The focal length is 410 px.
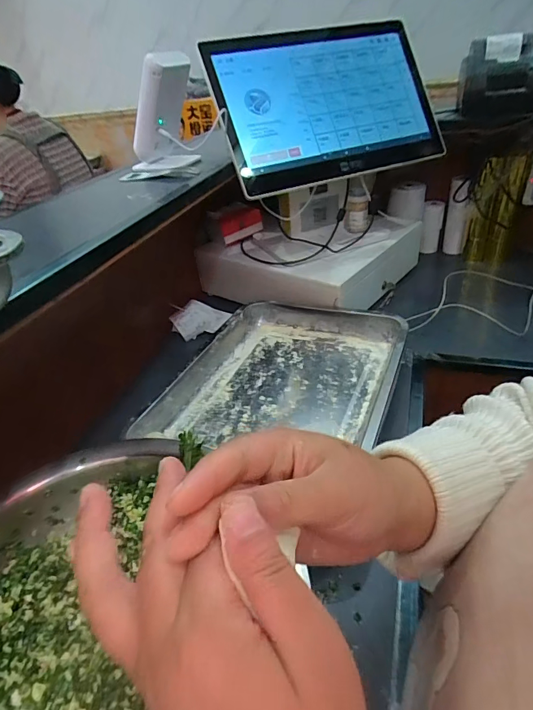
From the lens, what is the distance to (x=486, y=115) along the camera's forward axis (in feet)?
2.363

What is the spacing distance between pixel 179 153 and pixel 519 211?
71.8 cm

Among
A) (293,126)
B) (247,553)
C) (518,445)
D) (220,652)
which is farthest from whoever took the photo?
(293,126)

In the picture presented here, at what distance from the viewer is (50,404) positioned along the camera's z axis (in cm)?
72.4

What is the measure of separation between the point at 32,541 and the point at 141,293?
562 mm

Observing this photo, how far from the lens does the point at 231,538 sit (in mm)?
158

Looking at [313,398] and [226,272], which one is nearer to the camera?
[313,398]

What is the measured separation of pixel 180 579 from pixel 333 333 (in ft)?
1.947

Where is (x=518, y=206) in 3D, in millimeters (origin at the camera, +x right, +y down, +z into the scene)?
(530, -313, 874)

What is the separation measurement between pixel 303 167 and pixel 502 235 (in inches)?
19.89

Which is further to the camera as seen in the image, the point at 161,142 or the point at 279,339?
the point at 279,339

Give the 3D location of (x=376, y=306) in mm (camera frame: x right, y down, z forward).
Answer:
(223, -97, 838)

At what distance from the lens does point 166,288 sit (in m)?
0.906

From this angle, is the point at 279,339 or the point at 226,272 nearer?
the point at 279,339

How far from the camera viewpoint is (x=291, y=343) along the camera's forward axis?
71.6 centimetres

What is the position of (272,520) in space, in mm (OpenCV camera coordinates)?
(3, 71, 178)

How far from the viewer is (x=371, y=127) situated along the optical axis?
2.343 ft

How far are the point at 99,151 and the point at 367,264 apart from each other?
1790 millimetres

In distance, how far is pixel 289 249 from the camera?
2.642 ft

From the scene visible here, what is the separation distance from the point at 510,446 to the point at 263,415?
1.105ft

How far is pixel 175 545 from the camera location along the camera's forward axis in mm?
160

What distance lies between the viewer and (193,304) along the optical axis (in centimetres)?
83.0

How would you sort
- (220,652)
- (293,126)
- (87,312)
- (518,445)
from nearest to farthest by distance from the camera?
(220,652) < (518,445) < (293,126) < (87,312)
